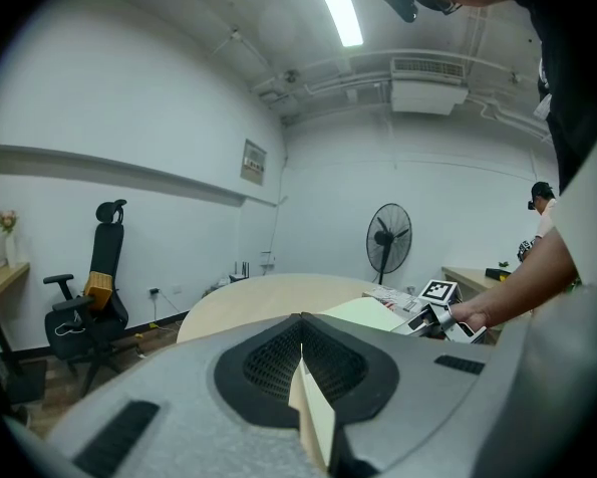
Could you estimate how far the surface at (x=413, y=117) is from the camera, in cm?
153.0
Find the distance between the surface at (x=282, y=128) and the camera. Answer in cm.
229.7
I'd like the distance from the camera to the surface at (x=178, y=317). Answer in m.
1.233
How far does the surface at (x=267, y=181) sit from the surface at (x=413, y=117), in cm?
239.2
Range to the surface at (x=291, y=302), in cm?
61.4
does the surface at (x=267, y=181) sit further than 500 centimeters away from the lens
no
